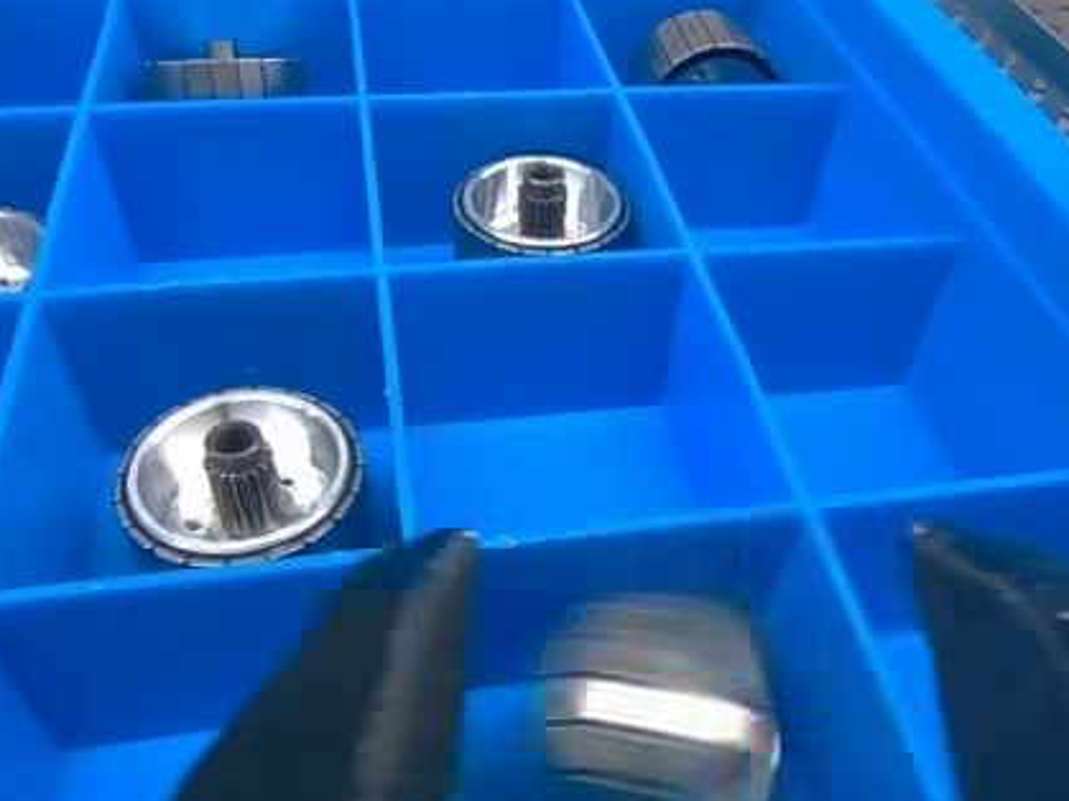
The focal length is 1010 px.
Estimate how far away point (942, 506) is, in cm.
13.5
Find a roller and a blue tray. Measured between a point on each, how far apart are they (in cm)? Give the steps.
Roller: pixel (651, 741), depth ~ 11.6 cm
Blue tray: pixel (843, 368), depth ~ 18.8 cm
Gap across the image ~ 6.5 cm
Depth gap = 18.8 - 11.6 = 7.2 cm
Total distance = sqrt(gap across the image**2 + depth gap**2) = sqrt(6.5**2 + 7.2**2) = 9.7 cm
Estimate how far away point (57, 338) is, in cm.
14.7
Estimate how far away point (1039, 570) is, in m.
0.082
